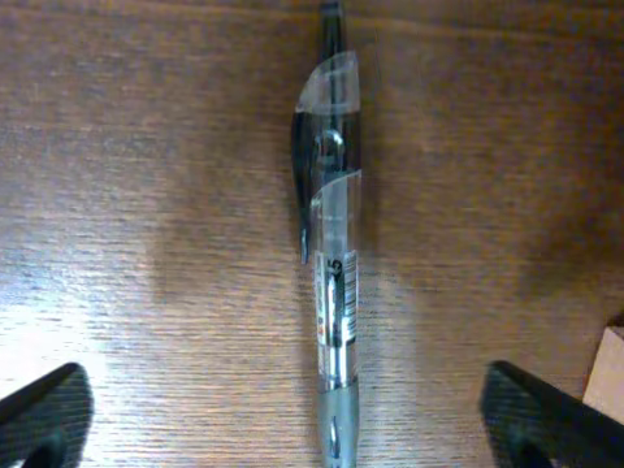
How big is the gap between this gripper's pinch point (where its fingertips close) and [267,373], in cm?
3.0

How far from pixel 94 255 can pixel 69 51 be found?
0.161 ft

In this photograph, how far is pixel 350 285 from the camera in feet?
0.341

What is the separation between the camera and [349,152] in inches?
3.60

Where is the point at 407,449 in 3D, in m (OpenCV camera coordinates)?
(0.031, 0.069, 0.137)

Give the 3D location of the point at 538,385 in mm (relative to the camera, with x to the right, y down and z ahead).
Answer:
(43, 29, 81)

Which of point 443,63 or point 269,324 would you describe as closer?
point 443,63

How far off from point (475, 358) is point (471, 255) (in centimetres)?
3.3

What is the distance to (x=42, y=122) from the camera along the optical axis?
0.310 ft

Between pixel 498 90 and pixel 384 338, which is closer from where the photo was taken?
pixel 498 90

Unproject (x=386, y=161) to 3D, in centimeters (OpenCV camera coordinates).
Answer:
(1.8, -1.7, 10.1)

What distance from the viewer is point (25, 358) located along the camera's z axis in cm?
11.8

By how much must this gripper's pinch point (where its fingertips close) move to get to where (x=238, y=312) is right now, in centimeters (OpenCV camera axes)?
(-1.5, -1.2, 2.0)

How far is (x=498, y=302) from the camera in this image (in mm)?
117

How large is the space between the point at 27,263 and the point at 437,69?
0.112 m

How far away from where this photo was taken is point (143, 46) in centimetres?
9.0

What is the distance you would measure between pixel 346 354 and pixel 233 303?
0.033 m

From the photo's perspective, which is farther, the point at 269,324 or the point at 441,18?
the point at 269,324

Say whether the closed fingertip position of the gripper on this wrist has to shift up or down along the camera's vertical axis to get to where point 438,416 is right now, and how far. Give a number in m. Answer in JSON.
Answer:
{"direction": "down", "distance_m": 0.023}

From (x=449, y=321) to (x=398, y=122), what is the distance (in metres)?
0.057

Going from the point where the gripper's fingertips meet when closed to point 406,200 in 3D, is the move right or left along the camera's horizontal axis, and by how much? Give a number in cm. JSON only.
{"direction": "right", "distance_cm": 2.9}

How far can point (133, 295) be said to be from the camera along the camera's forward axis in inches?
4.41

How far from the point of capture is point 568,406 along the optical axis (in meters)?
0.073

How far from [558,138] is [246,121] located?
0.239ft

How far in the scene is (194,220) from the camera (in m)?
0.105
